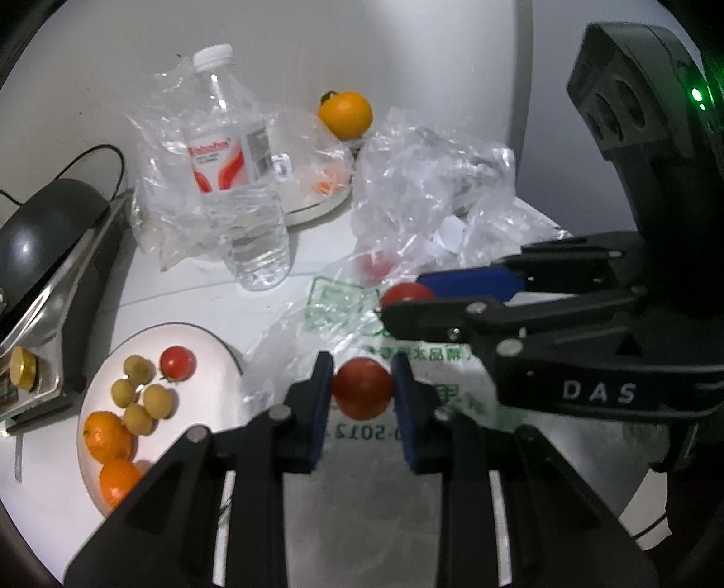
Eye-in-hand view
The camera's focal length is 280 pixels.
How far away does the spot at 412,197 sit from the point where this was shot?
Approx. 21.2 centimetres.
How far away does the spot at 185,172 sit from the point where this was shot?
Approx. 20.1 centimetres.
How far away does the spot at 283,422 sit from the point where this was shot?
Approx. 7.3 centimetres.
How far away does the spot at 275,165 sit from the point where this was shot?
Approx. 28.5 centimetres.
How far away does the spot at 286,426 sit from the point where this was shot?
Approx. 7.3 centimetres.
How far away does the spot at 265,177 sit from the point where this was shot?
Approx. 19.9 centimetres.
